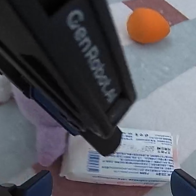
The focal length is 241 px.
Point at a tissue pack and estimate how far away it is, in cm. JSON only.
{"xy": [129, 158], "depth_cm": 17.2}
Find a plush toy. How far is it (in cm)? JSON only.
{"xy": [49, 139], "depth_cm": 16.9}
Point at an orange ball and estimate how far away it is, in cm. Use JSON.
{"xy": [147, 25], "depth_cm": 24.0}
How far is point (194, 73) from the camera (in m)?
0.256
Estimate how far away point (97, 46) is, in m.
0.051
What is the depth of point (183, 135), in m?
0.214
